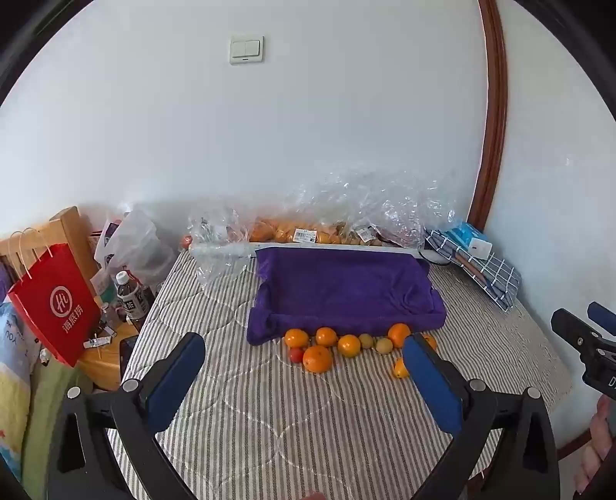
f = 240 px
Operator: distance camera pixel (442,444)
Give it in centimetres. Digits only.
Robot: 21.0
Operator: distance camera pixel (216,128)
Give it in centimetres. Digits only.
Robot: 51.2
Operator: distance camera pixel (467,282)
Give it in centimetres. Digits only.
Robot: 51.3
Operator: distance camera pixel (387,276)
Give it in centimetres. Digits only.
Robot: 50.0
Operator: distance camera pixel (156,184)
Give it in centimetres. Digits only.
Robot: 56.8
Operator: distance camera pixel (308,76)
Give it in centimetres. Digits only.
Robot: 45.8
